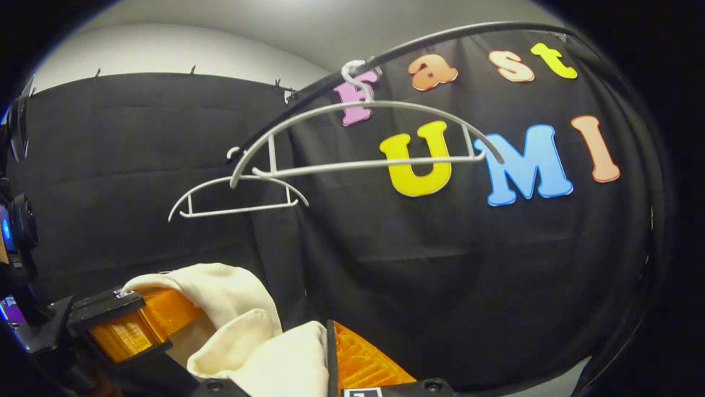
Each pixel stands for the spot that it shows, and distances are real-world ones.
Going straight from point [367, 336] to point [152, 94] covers 169.2 centimeters.
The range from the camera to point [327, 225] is 110.8 centimeters.
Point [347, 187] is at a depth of 108.4 centimeters.
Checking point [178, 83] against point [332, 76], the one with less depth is point [178, 83].
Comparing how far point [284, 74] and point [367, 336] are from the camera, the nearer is point [367, 336].
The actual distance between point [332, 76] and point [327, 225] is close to 100.7 centimeters.
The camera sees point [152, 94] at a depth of 67.8 centimeters.
